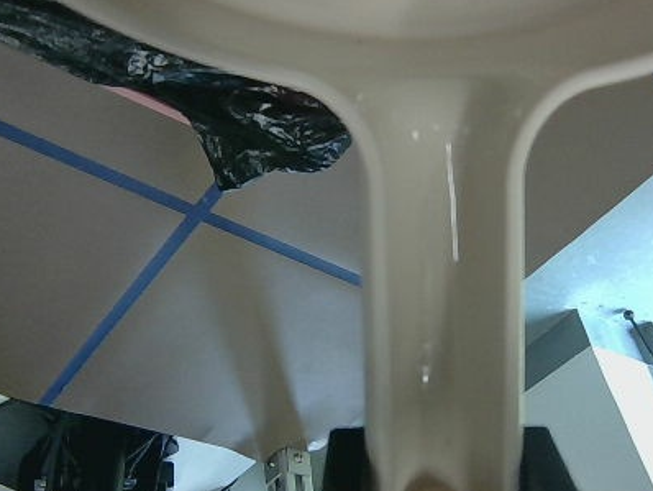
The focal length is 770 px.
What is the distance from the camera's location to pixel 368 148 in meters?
0.145

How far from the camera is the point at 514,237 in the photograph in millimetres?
140

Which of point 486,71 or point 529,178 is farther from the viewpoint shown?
point 529,178

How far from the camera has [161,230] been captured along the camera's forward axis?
0.495 m

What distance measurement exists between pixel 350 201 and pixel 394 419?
1.162ft

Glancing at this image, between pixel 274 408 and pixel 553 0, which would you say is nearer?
pixel 553 0

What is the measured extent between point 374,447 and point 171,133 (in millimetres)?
331

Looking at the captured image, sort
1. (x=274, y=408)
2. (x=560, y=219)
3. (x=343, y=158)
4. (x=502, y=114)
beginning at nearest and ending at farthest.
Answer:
(x=502, y=114) < (x=343, y=158) < (x=560, y=219) < (x=274, y=408)

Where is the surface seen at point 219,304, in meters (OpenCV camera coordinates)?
(-0.076, 0.042, 0.551)

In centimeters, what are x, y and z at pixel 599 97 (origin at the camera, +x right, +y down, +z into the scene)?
(16.5, -9.0, 45.7)

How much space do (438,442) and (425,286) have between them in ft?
0.100

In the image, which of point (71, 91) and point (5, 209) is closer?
point (71, 91)

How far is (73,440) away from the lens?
74.5 centimetres

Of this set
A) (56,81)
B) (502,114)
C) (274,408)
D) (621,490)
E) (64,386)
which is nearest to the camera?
(502,114)

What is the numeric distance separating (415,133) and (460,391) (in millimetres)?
50

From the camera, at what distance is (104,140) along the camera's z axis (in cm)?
44.3

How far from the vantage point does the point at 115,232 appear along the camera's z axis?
0.492m

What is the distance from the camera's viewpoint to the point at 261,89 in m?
0.317

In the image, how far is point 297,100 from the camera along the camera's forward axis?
321mm

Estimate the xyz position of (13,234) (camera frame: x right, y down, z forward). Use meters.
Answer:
(-0.189, -0.007, 0.484)

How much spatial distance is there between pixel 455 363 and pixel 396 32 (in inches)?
3.53

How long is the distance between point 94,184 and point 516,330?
370 millimetres

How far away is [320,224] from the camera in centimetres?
50.6
